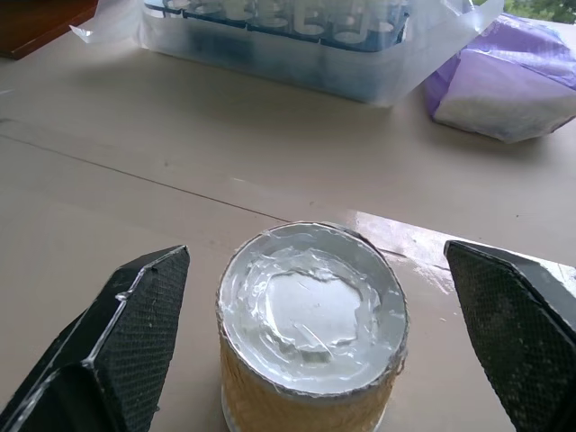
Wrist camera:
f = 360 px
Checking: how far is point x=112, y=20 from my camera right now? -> 312 mm from the camera.
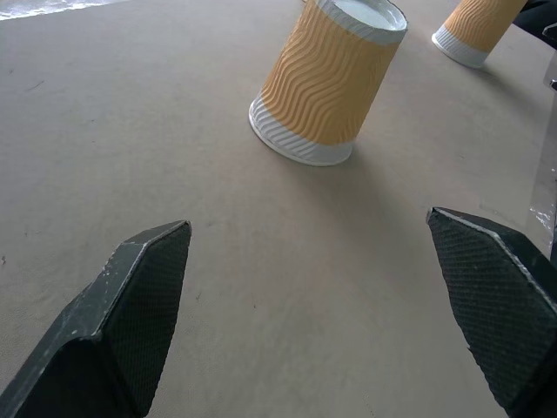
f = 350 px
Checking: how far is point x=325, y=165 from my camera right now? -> 213 mm from the camera.
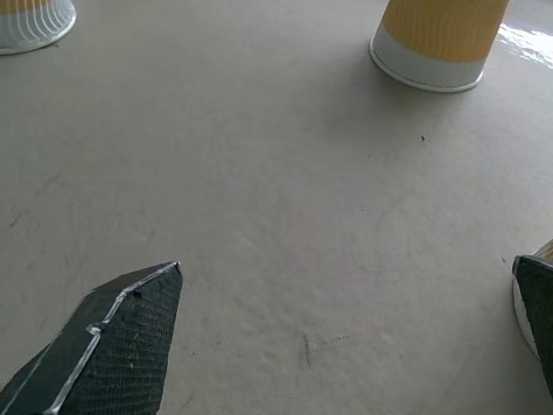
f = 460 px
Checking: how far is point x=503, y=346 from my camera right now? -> 156 mm from the camera.
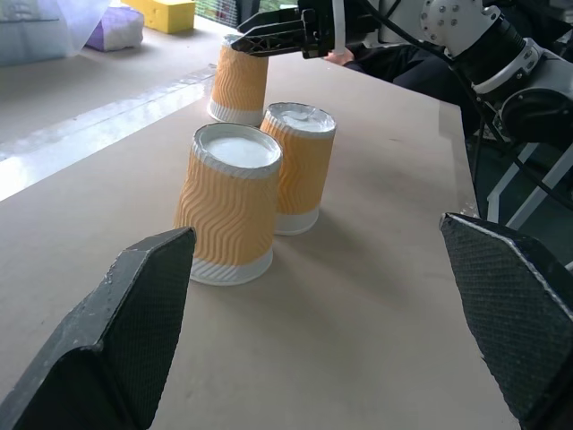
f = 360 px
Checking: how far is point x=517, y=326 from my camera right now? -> 66 mm from the camera.
